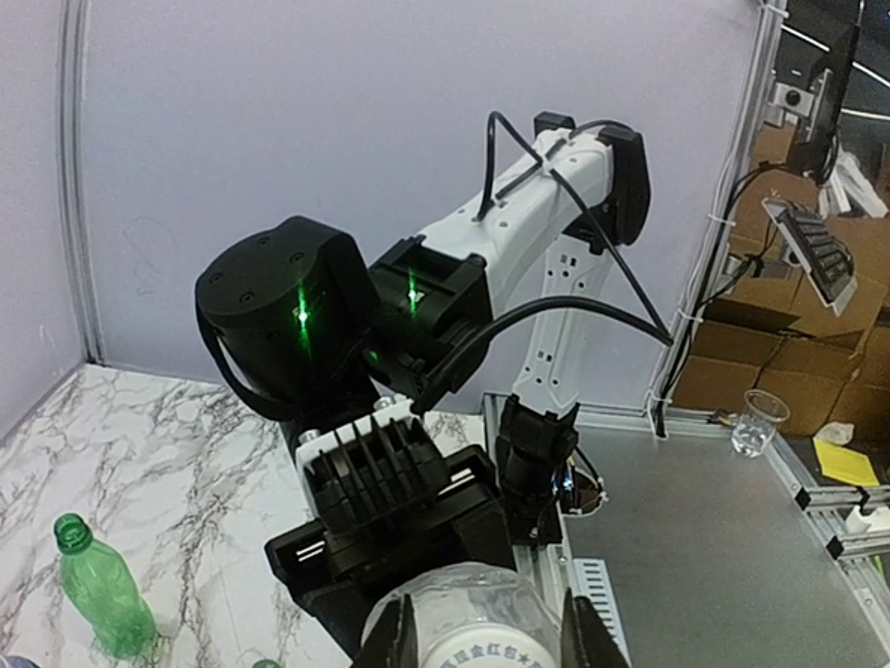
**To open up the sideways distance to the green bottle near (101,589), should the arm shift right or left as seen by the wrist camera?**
right

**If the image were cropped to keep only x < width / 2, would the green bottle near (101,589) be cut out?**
no

